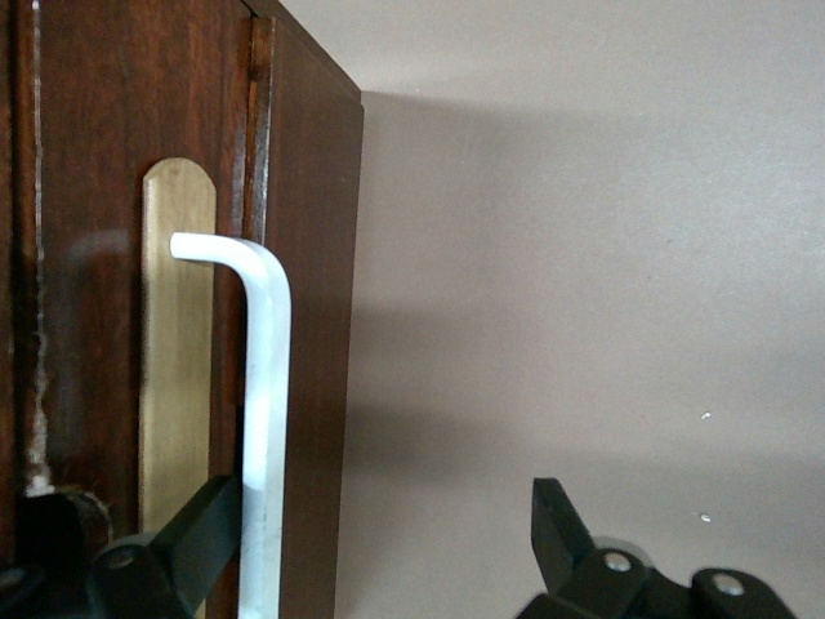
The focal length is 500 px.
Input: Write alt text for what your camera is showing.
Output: A black robot gripper near a pale handle on a dark wooden cabinet or door, beside a plain light wall.
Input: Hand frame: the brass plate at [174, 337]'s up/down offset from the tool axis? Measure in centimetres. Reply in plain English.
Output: In the eye-in-hand camera, the up/down gap between the gripper's aim and the brass plate at [174, 337] is 5.8 cm up.
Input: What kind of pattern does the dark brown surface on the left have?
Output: Wood grain
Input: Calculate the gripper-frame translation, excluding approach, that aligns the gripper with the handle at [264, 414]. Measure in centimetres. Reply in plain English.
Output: Lining up the fingers on the handle at [264, 414] means moving them 3.2 cm left and 3.7 cm up.
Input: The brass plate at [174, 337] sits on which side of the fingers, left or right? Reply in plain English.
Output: To line up with the brass plate at [174, 337], the gripper must shift left.
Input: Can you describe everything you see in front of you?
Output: I see a dark brown wooden cabinet or door on the left, with a pale bar-shaped handle mounted over a gold-coloured plate. To the right is a plain, light wall with soft shadows on it. My two black gripper fingers reach in from the bottom, with the left one close to the handle.
